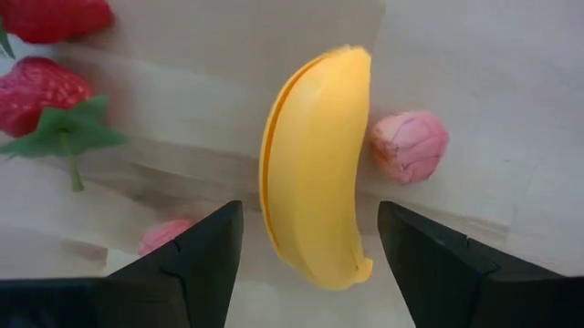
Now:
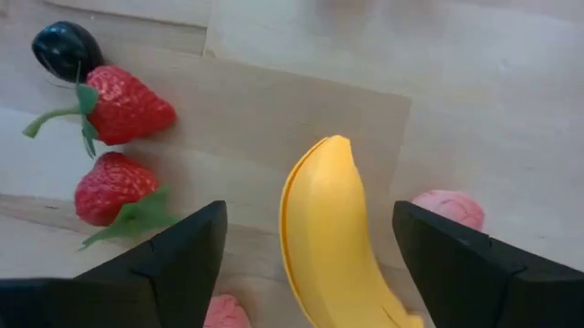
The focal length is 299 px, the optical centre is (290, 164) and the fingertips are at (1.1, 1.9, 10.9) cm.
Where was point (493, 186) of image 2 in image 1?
[459, 106]
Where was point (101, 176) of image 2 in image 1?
[17, 77]
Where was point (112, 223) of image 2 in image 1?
[35, 131]
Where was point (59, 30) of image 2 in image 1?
out of view
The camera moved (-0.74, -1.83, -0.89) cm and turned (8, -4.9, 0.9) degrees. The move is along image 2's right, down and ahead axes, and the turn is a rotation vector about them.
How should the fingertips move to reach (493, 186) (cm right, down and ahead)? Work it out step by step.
In image 1: (459, 106)
Lens distortion: small
Corrected for the turn = (459, 106) rotated by (-8, 4.9, -0.9) degrees = (490, 144)
Shift in y = 144 − 186 = -42 px
Pixels from centre = 144 − 164 = -20 px
Depth = (focal length × move down − pixels from centre × move ahead) / shift = (299 × (-1.83) − (-20) × (-0.89)) / (-42) = (-547.17 − 17.8) / (-42) = -564.97 / (-42) = 13.5 cm
Right of the camera = (x − centre x) × depth / focal length = (493 − 290) × 13.5 / 299 = 9.2 cm
Down from the camera = (y − centre y) × depth / focal length = (186 − 164) × 13.5 / 299 = 1.0 cm
From the fingertips = (right, down, depth) − fingertips = (9.2, 1.0, 13.5) − (1.1, 1.9, 10.9) = (8.1, -0.9, 2.6) cm
Between the fingers? no
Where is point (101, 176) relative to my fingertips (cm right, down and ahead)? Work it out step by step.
In image 1: (17, 77)
Lens distortion: small
Corrected for the turn = (17, 77) rotated by (-8, 4.9, -0.9) degrees = (66, 129)
Shift in y = 129 − 176 = -47 px
Pixels from centre = 129 − 164 = -35 px
Depth = (focal length × move down − pixels from centre × move ahead) / shift = (299 × (-1.83) − (-35) × (-0.89)) / (-47) = (-547.17 − 31.15) / (-47) = -578.32 / (-47) = 12.3 cm
Right of the camera = (x − centre x) × depth / focal length = (101 − 290) × 12.3 / 299 = -7.8 cm
Down from the camera = (y − centre y) × depth / focal length = (176 − 164) × 12.3 / 299 = 0.5 cm
From the fingertips = (right, down, depth) − fingertips = (-7.8, 0.5, 12.3) − (1.1, 1.9, 10.9) = (-8.9, -1.4, 1.4) cm
Between the fingers? no
